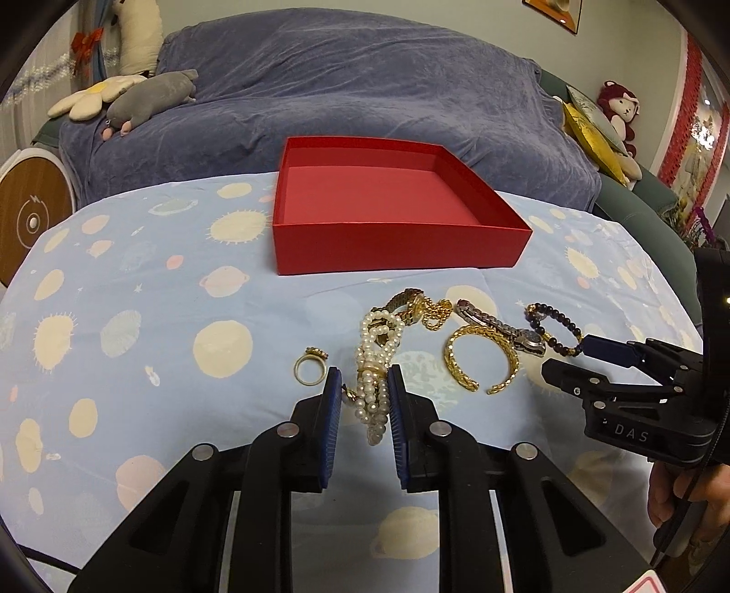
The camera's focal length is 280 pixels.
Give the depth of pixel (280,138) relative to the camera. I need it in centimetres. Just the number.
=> 68.5
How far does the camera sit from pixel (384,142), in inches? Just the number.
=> 14.7
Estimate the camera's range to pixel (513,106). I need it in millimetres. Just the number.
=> 961
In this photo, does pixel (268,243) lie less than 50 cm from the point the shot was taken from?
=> yes
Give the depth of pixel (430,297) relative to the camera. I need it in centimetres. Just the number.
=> 23.0
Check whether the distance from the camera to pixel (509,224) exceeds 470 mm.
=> no
